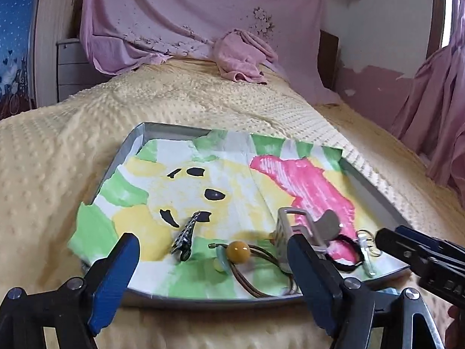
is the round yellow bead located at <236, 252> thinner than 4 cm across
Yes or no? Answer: yes
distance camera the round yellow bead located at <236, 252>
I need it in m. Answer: approximately 0.159 m
